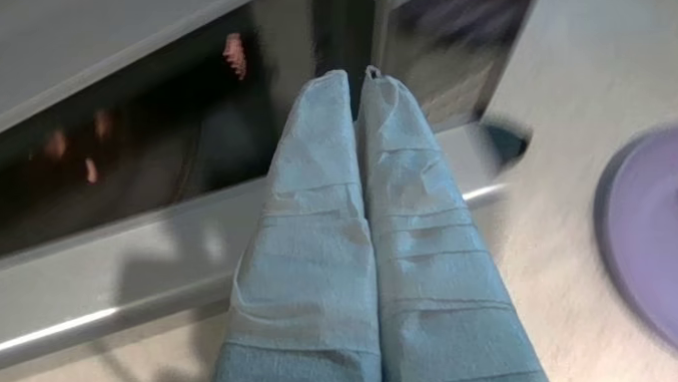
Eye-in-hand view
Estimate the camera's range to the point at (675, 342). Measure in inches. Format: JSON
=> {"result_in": 18.4}
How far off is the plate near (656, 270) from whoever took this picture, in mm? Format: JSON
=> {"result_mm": 487}
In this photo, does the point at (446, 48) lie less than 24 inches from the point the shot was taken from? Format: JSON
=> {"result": true}
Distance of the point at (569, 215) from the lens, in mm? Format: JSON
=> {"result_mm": 506}
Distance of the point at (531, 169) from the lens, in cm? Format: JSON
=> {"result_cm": 52.0}
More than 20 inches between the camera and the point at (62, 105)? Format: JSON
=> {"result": false}
